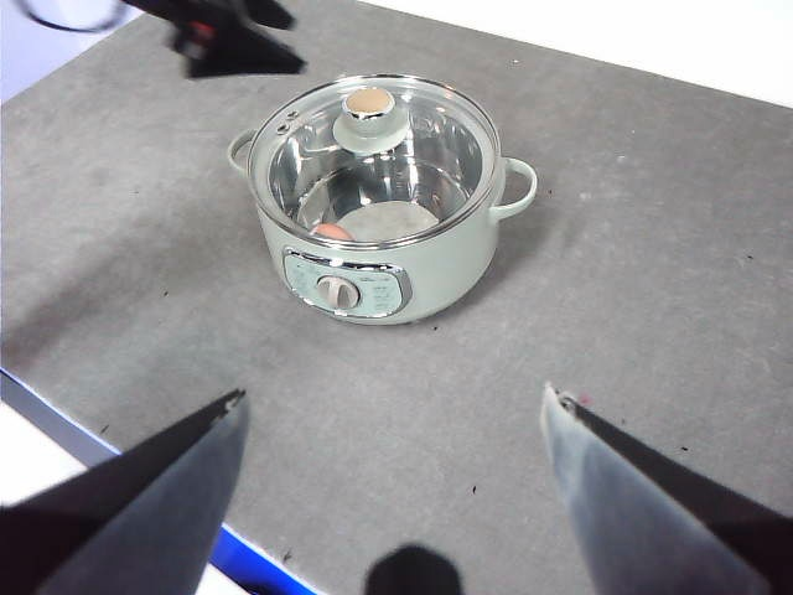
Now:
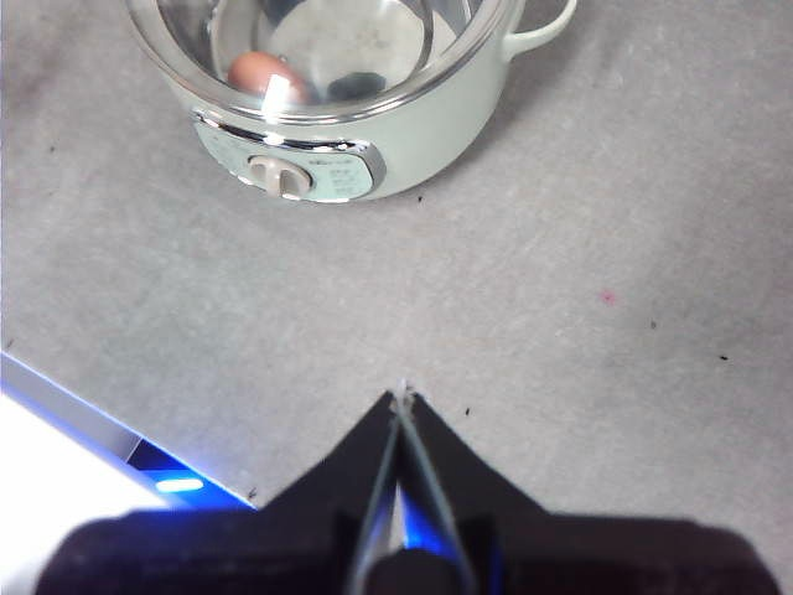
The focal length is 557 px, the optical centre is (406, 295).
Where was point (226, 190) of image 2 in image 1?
[290, 321]
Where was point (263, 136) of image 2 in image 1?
[330, 261]
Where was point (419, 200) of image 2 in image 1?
[434, 329]
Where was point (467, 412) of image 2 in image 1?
[474, 489]
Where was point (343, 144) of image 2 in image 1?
[384, 266]
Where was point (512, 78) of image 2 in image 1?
[502, 253]
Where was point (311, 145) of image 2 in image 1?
[362, 266]
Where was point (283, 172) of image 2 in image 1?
[341, 287]
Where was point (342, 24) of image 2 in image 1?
[383, 217]
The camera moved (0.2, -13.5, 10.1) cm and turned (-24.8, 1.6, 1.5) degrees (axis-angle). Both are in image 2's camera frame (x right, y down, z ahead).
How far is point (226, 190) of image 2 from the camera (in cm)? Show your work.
In image 1: (290, 321)
Lens distortion: small
Corrected for the turn = (290, 321) rotated by (24.8, -1.6, -1.5) degrees = (261, 72)
Disparity in y = 72 - 190 = -118 px
Pixels from centre = 72 - 295 = -223 px
Depth = (focal length · move down - pixels from centre · move ahead) / disparity = (557 · (-13.5) - (-223) · 10.1) / (-118) = (-7519.5 - (-2252.3)) / (-118) = -5267.2 / (-118) = 44.6 cm
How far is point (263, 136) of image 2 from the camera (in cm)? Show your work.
In image 1: (330, 261)
Lens distortion: small
Corrected for the turn = (330, 261) rotated by (24.8, -1.6, -1.5) degrees = (298, -3)
Disparity in y = -3 - 136 = -139 px
Pixels from centre = -3 - 295 = -298 px
Depth = (focal length · move down - pixels from centre · move ahead) / disparity = (557 · (-13.5) - (-298) · 10.1) / (-139) = (-7519.5 - (-3009.8)) / (-139) = -4509.7 / (-139) = 32.4 cm
